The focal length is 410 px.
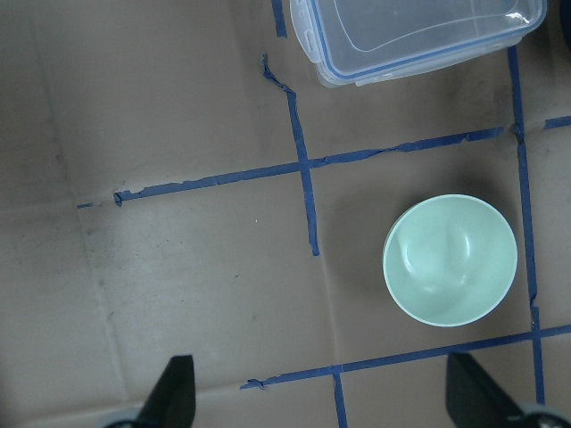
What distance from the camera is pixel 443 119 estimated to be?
0.445 metres

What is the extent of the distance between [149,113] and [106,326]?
24.3 centimetres

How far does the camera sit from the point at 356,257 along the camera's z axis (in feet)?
1.518

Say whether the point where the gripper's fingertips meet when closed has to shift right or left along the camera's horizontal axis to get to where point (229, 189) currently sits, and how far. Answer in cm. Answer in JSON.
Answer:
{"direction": "left", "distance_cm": 7.7}

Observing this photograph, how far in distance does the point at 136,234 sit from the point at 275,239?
0.497 ft

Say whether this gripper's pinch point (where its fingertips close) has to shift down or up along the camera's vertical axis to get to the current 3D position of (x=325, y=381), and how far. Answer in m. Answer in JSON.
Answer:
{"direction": "down", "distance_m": 0.139}

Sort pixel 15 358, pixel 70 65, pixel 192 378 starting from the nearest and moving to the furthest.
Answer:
1. pixel 192 378
2. pixel 70 65
3. pixel 15 358

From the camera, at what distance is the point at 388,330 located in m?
0.475

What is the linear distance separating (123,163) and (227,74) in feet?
0.478

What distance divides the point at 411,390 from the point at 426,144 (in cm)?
28.7

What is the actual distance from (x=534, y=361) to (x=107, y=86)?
574 millimetres

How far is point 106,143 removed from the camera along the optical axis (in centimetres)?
43.8

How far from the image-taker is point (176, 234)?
1.487ft

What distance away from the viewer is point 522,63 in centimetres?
43.8

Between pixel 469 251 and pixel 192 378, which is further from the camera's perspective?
pixel 469 251

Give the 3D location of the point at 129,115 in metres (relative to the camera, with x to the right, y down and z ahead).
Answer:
(-0.170, -0.101, 0.435)

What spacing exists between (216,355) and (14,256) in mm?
248

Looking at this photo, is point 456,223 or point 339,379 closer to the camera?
point 456,223

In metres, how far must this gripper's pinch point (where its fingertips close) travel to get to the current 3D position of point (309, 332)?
0.323

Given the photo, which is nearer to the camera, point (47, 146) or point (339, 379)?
point (47, 146)

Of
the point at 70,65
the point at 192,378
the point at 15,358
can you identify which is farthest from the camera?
the point at 15,358

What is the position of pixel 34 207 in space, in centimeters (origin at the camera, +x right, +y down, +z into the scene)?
(-27.8, -0.4, 44.5)

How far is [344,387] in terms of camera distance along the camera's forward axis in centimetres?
48.3

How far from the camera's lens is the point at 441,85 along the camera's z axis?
43.9cm

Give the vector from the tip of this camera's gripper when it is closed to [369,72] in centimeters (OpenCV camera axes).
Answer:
(5.8, -18.1, 20.0)

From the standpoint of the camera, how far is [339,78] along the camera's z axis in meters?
0.364

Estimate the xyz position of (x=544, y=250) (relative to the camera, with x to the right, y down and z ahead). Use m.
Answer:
(0.288, 0.044, 0.467)
